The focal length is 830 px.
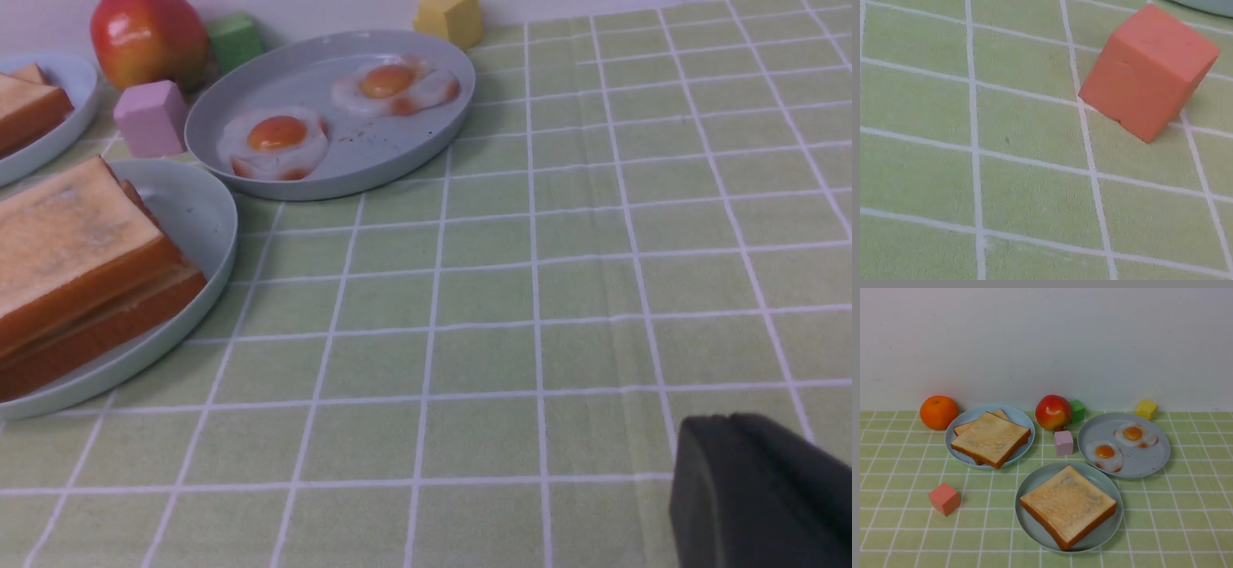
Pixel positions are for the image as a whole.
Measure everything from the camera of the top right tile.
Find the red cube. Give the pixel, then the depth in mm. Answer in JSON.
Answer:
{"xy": [1149, 72], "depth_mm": 329}

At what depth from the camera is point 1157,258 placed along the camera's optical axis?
29.5 centimetres

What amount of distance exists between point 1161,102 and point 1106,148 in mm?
27

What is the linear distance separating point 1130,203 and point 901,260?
0.315ft

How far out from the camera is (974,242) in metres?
0.268

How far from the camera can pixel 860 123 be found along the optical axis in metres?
0.288

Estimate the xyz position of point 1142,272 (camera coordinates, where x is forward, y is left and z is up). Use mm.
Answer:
(287, -32, -44)

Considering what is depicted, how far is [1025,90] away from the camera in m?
0.338

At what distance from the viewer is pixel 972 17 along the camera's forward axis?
0.364 metres

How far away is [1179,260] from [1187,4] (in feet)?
0.555

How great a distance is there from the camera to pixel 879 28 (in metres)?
0.334

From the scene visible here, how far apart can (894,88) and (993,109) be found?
0.039 meters

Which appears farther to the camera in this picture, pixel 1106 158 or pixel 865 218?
pixel 1106 158

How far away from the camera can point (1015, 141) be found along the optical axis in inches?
12.33

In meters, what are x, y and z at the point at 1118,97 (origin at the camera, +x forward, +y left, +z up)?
(0.340, -0.028, 0.017)

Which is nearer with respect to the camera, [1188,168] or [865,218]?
[865,218]

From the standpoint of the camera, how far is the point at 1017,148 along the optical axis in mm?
311

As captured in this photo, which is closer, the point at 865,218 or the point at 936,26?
the point at 865,218
